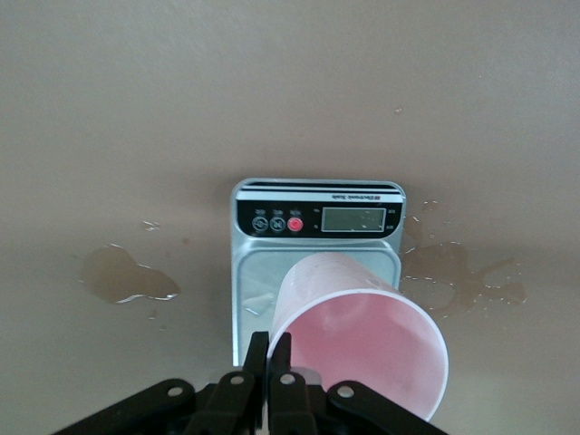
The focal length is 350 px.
- point (289, 18) camera depth: 10.3 inches
- the grey scale @ (317, 194) camera depth: 11.4 inches
- the pink cup @ (363, 343) camera depth: 8.2 inches
- point (42, 302) camera depth: 12.6 inches
- point (343, 274) camera depth: 6.9 inches
